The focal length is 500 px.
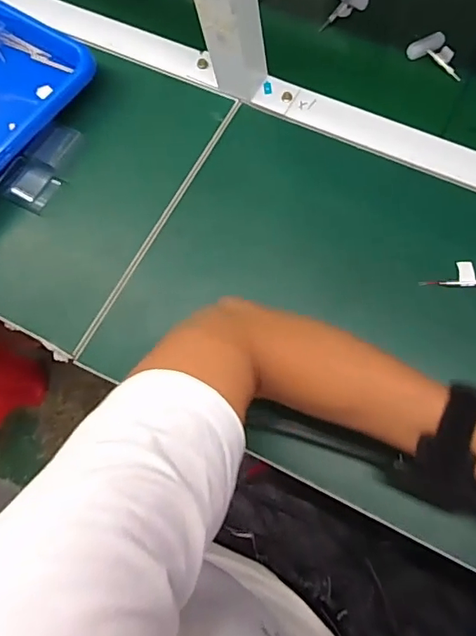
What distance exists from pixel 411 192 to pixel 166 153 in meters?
0.242

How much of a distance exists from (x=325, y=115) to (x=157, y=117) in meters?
0.168

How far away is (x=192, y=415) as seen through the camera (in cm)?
24.8

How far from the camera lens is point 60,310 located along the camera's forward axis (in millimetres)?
466

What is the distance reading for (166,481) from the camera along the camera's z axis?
0.696 feet

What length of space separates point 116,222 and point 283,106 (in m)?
0.197

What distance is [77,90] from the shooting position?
1.600ft

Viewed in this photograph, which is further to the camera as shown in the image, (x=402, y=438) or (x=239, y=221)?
(x=239, y=221)

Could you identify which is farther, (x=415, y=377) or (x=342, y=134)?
(x=342, y=134)

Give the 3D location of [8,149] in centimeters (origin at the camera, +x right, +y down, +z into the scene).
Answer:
(-20.4, -15.5, 47.0)

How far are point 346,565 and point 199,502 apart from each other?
34.6cm

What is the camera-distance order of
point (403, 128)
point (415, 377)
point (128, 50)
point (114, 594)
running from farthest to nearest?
point (128, 50) > point (403, 128) > point (415, 377) > point (114, 594)

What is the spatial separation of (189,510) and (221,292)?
0.936 feet

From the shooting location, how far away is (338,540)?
511mm

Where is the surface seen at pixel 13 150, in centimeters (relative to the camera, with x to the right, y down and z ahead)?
(-20.1, -15.6, 47.5)

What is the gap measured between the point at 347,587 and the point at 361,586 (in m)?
0.015

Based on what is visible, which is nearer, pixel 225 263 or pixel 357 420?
pixel 357 420

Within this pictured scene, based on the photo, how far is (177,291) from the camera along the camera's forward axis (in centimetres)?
47.5

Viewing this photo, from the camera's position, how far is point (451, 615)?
0.507m

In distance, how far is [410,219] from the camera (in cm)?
46.5

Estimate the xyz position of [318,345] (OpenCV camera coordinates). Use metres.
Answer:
(0.052, 0.016, 0.316)

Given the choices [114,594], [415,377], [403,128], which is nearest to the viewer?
[114,594]

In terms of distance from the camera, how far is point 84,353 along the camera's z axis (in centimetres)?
44.8
